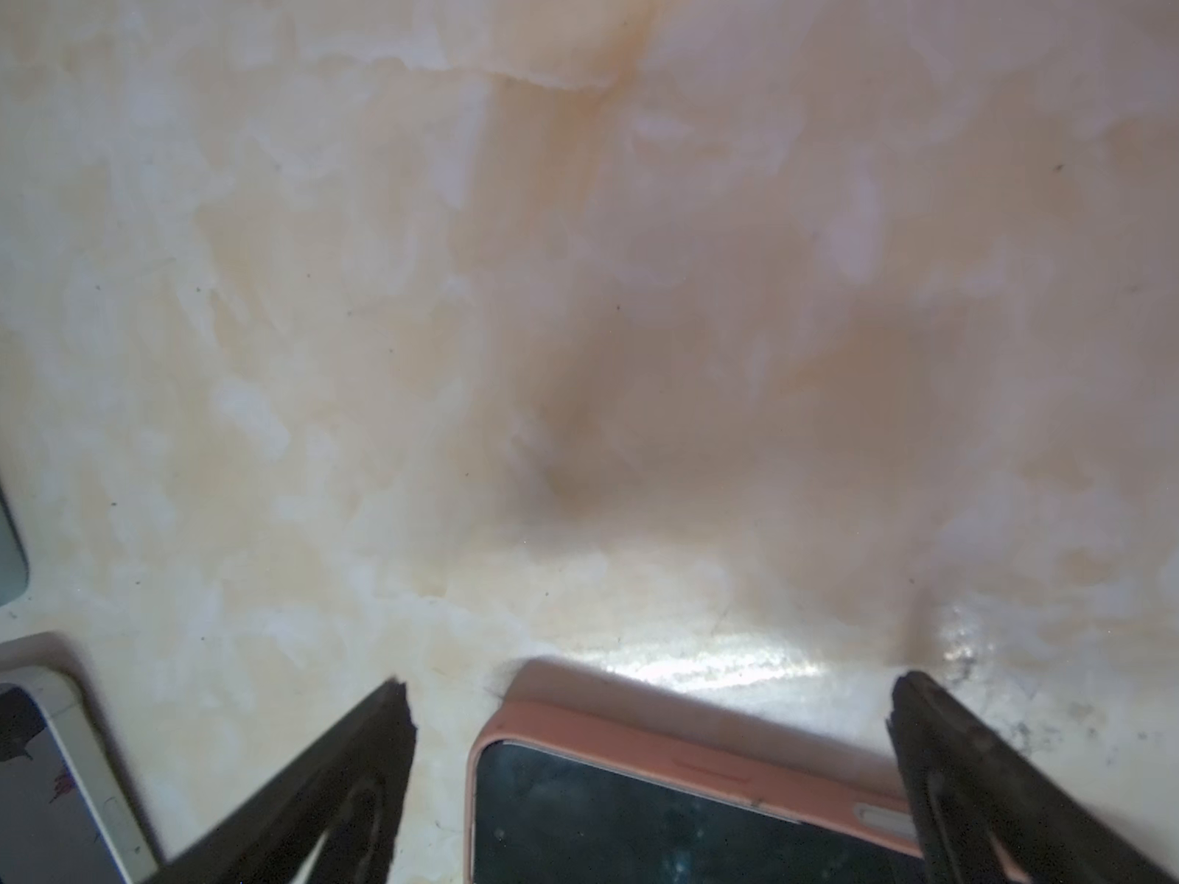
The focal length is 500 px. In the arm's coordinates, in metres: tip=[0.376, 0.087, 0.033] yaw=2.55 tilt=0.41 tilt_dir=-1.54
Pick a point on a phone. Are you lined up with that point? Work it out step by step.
Phone: pixel (605, 802)
Spot straight below the gripper: (668, 637)
Error right in the image ~ -0.012 m
Error up in the image ~ -0.034 m
Image right, in the arm's axes = (cos(yaw), sin(yaw)) = (cos(2.55), sin(2.55)) = (-0.830, 0.558)
Image up, in the arm's axes = (-sin(yaw), cos(yaw)) = (-0.558, -0.830)
Move = error right * image right + error up * image up = -0.012 * (-0.830, 0.558) + (-0.034) * (-0.558, -0.830) = (0.029, 0.022) m
Goal = tip + move = (0.376, 0.087) + (0.029, 0.022) = (0.405, 0.109) m
Distance to move = sqrt(0.029**2 + 0.022**2) = 0.036 m
Lined up (within 0.02 m)? 0.036 >= 0.02, so no
